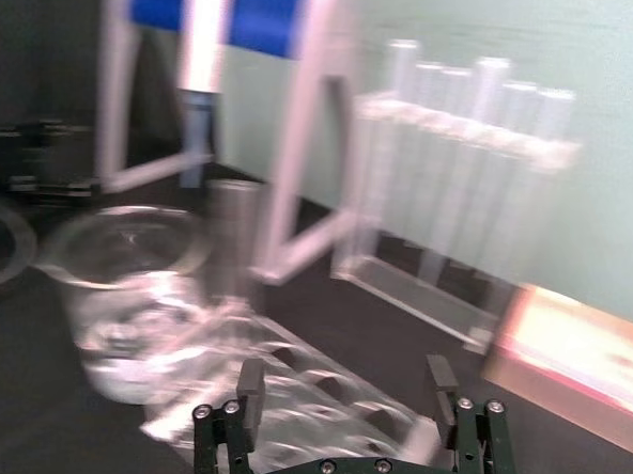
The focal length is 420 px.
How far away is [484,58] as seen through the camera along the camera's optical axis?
2.140 feet

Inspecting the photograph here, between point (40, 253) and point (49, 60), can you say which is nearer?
point (40, 253)

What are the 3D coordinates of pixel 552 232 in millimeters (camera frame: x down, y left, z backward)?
(-8, -397, -709)

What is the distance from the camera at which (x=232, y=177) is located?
2.071 ft

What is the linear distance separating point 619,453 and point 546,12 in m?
0.56

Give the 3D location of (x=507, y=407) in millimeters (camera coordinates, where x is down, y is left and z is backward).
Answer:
(132, -148, -324)

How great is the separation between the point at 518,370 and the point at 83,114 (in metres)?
0.82

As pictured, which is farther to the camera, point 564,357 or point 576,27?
point 576,27

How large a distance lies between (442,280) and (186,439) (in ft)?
1.00

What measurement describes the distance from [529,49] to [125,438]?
687mm

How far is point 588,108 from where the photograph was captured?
1.969 feet

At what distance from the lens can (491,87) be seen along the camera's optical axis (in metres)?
0.30

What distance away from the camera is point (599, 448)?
0.30 m

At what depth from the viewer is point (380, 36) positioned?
730 mm

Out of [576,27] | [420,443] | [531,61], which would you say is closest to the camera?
[420,443]

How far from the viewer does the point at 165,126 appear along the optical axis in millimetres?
969

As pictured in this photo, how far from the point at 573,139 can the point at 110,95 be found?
2.127ft

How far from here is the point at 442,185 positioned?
0.78 metres

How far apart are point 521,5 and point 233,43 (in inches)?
17.44

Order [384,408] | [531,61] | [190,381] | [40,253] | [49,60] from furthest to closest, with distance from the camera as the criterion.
[49,60] → [531,61] → [40,253] → [190,381] → [384,408]

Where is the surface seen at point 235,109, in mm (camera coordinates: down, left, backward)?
(-301, 190, -993)

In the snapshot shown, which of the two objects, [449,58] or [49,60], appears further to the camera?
[49,60]

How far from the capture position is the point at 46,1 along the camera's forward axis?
2.294 ft
